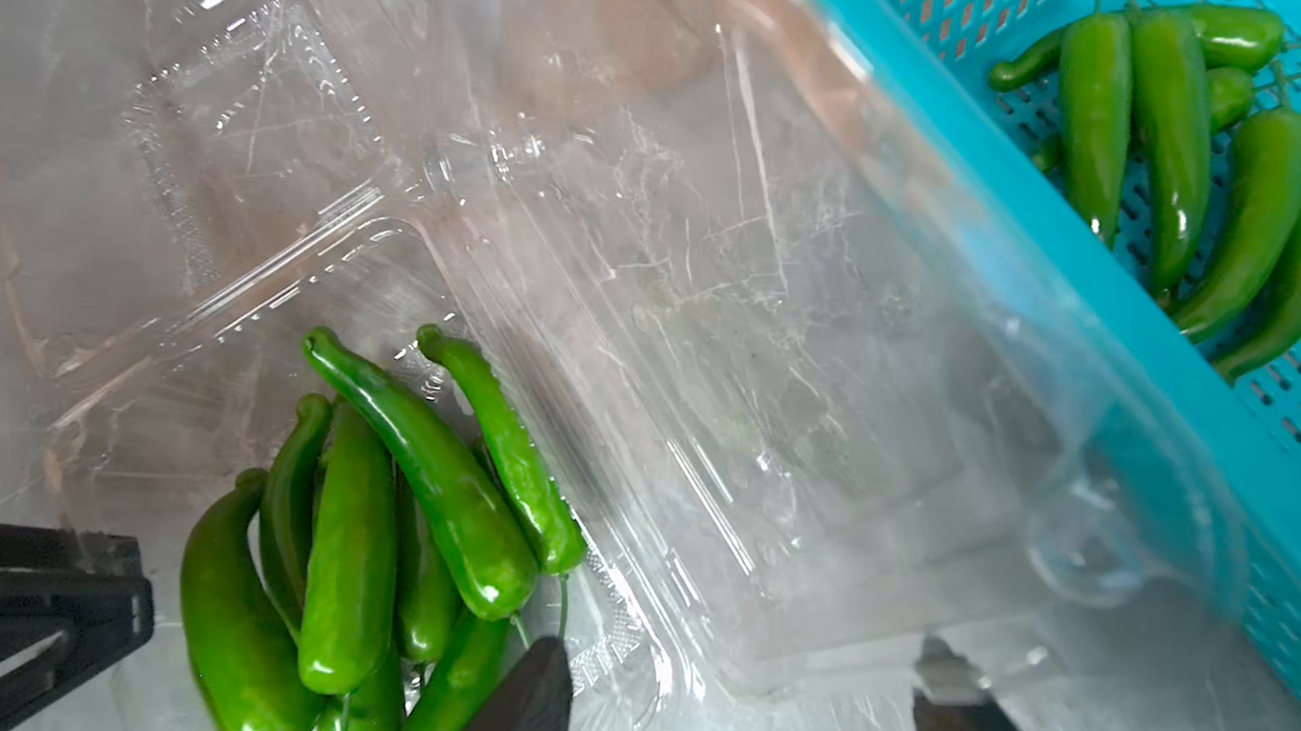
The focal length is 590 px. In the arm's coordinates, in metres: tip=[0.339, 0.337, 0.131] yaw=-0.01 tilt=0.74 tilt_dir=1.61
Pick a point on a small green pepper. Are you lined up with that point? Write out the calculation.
Small green pepper: pixel (345, 614)
Going straight down, the gripper lands at: (757, 589)
Error right in the picture ≈ -0.116 m
Error up in the picture ≈ -0.002 m
Picture right, in the arm's axes = (cos(yaw), sin(yaw)) = (cos(-0.01), sin(-0.01)) = (1.000, -0.010)
Picture up, in the arm's axes = (-sin(yaw), cos(yaw)) = (0.010, 1.000)
Move = error right × picture right + error up × picture up = -0.116 × (1.000, -0.010) + (-0.002) × (0.010, 1.000) = (-0.116, -0.001) m
New position = tip + move = (0.339, 0.337) + (-0.116, -0.001) = (0.223, 0.336) m
Length of the move = √((-0.116)² + (-0.001)²) = 0.116 m
Lined up (within 0.02 m)? 0.116 ≥ 0.02, so no
